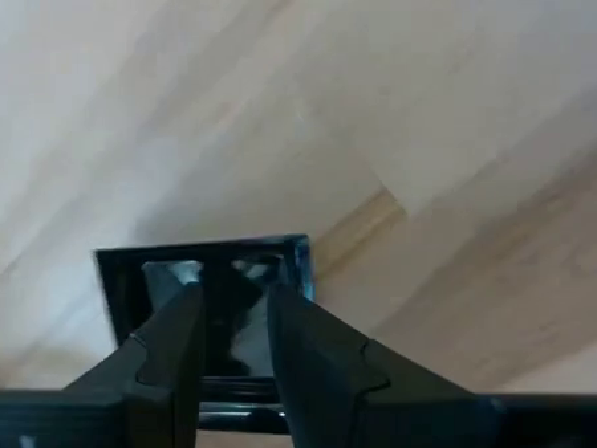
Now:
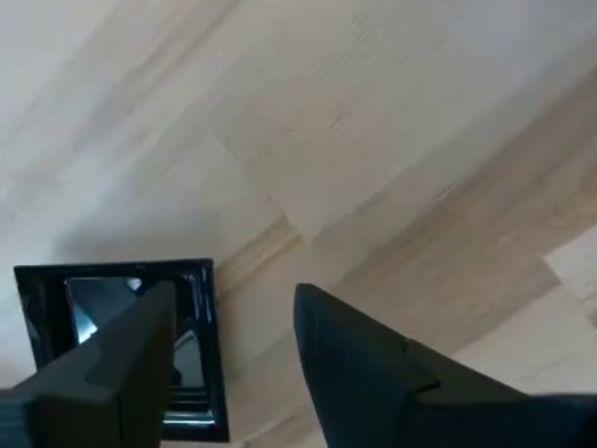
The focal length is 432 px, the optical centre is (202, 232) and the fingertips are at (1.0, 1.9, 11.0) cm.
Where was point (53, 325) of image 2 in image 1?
[136, 309]
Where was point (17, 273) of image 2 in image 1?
[96, 257]
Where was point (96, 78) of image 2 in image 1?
[171, 51]
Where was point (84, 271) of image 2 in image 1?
[163, 253]
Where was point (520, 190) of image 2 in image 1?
out of view
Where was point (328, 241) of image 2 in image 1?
[438, 213]
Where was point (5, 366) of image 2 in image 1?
[84, 355]
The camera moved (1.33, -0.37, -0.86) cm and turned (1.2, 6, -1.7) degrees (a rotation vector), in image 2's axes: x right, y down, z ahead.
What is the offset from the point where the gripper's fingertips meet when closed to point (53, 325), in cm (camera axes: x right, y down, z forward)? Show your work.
Match in image 1: (136, 309)
Lens distortion: small
Without the rotation = (136, 309) rotated by (-1.2, -6, 1.7) degrees = (86, 317)
Disparity in x = 86 - 53 = 33 px
Pixels from centre = 86 - 202 = -116 px
Depth = (focal length × move right - pixels from centre × move ahead) / disparity = (432 × 1.33 - (-116) × (-0.86)) / 33 = (574.56 - 99.76) / 33 = 474.8 / 33 = 14.4 cm
Right of the camera = (x - centre x) × depth / focal length = (53 - 202) × 14.4 / 432 = -5.0 cm
Down from the camera = (y - centre y) × depth / focal length = (325 - 232) × 14.4 / 432 = 3.1 cm
From the fingertips = (right, down, depth) - fingertips = (-5.0, 3.1, 14.4) - (1.0, 1.9, 11.0) = (-6.0, 1.2, 3.4) cm
Is that point where the fingertips would close? no
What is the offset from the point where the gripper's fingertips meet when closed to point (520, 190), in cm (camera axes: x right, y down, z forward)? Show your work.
Match in image 1: out of view, so can't triangulate
Estimated depth ≈ 12.0 cm
Right of the camera ≈ 9.0 cm
Down from the camera ≈ -1.2 cm
From the fingertips = (right, down, depth) - fingertips = (9.0, -1.2, 12.0) - (1.0, 1.9, 11.0) = (8.0, -3.1, 1.0) cm
Is that point where the fingertips would close? no
